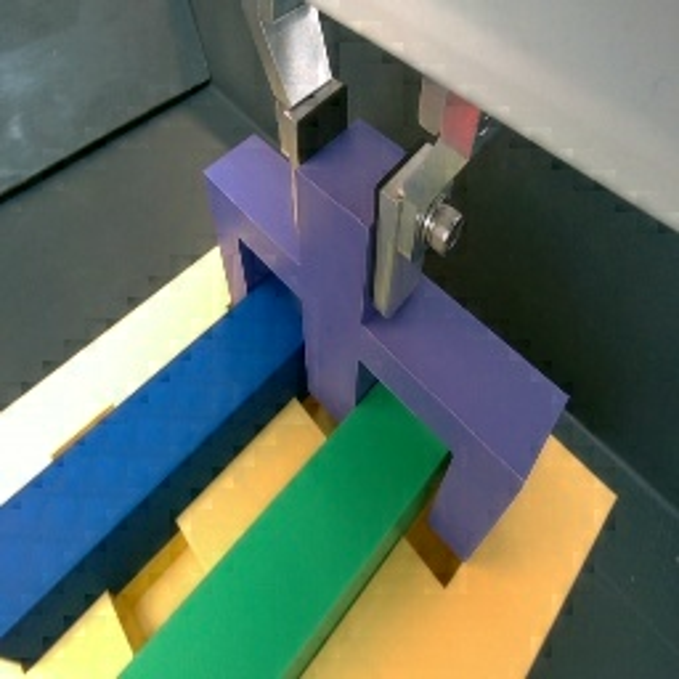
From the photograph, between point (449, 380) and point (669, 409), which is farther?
point (669, 409)

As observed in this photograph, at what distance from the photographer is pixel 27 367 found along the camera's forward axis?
0.938ft

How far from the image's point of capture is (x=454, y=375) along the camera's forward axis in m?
0.137

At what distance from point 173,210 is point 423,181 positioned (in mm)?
301

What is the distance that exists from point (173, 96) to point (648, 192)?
466 millimetres

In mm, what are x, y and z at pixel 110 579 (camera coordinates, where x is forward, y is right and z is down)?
(170, -92, 75)

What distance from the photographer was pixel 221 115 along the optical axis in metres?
0.427

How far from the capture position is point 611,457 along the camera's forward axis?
25.2cm

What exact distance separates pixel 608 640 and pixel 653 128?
0.225 meters

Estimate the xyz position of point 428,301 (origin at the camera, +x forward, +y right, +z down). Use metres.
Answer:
(0.151, 0.035, -0.010)

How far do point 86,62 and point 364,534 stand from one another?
0.434 meters

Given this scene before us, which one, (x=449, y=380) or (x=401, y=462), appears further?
(x=401, y=462)

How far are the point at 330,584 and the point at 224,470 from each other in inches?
2.75

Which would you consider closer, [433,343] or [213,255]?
[433,343]

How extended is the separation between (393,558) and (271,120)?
32.5 centimetres

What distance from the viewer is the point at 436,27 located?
0.074 metres

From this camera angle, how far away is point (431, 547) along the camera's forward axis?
0.612 ft

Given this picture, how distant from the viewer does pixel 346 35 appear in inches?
11.38

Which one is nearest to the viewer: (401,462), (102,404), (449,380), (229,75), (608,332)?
(449,380)

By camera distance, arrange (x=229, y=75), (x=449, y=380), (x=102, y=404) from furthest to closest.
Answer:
(x=229, y=75)
(x=102, y=404)
(x=449, y=380)

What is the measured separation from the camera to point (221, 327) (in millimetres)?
198

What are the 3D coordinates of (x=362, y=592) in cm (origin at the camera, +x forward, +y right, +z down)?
(16.9, 1.2, 7.8)

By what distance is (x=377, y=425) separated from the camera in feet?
0.574
